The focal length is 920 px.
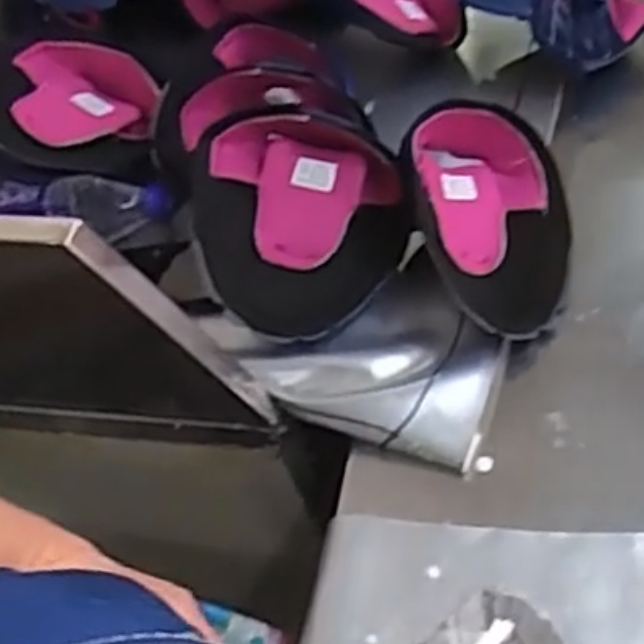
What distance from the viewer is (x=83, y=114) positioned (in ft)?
2.90

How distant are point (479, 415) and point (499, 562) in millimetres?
104

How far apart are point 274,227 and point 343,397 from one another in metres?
0.16

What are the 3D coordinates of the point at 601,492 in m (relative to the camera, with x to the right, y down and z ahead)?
(0.188, 0.115, 0.611)

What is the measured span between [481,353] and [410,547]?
153 millimetres

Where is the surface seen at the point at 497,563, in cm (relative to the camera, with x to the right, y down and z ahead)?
(11.4, 15.3, 59.5)

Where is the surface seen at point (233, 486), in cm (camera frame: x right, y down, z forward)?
(-6.3, 12.4, 75.5)

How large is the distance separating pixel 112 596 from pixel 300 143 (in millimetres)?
533

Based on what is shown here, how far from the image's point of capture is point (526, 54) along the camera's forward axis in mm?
934

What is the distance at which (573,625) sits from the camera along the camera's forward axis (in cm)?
56.3

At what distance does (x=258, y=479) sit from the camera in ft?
2.46

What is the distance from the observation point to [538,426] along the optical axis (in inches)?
25.87

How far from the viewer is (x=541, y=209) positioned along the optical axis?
30.38 inches

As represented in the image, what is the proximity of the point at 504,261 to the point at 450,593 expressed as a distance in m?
0.27

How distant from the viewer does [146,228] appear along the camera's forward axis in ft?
2.77

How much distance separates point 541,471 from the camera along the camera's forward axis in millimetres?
634

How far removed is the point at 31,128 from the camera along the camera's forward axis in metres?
0.86
